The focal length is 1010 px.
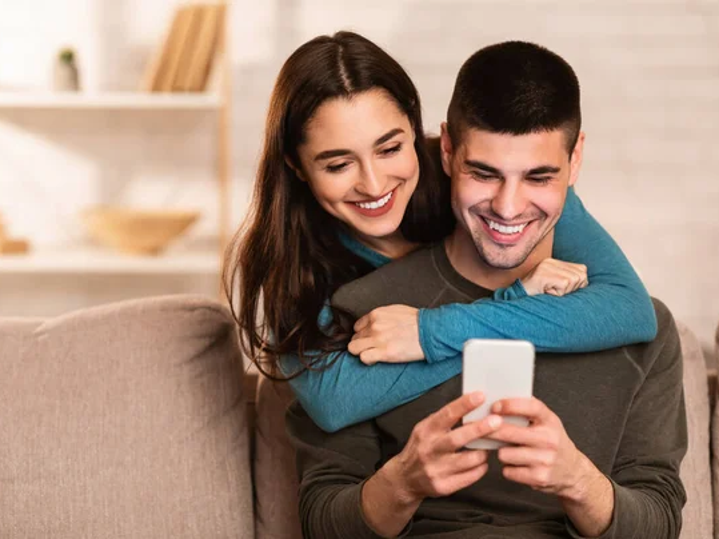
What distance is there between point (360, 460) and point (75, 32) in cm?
256

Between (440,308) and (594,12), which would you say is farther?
(594,12)

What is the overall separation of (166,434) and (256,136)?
1872 millimetres

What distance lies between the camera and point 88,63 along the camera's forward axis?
361cm

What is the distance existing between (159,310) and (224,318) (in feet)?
0.40

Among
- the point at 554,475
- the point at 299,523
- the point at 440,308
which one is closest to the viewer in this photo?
the point at 554,475

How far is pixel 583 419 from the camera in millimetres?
1483

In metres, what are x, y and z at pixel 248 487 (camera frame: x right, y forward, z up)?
(-0.19, 1.74, -0.38)

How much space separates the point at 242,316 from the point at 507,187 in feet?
1.56

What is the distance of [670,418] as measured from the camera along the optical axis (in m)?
1.54

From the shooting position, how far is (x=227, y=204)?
3.48 meters

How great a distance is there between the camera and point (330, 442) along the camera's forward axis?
155cm

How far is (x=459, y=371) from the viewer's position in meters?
1.46

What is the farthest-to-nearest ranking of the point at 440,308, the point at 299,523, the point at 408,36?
the point at 408,36 → the point at 299,523 → the point at 440,308

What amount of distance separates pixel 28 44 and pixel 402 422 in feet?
8.64

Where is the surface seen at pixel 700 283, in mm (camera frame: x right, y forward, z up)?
(1197, 3523, -49)

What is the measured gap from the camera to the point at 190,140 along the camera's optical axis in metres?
3.62

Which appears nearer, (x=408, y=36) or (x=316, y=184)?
(x=316, y=184)

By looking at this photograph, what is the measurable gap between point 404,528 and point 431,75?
2.22 metres

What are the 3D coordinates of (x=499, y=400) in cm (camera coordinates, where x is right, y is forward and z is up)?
(16, 117, -15)

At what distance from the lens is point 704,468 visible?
5.79ft

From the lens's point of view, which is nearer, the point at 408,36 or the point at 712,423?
the point at 712,423

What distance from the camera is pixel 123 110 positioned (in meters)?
3.60
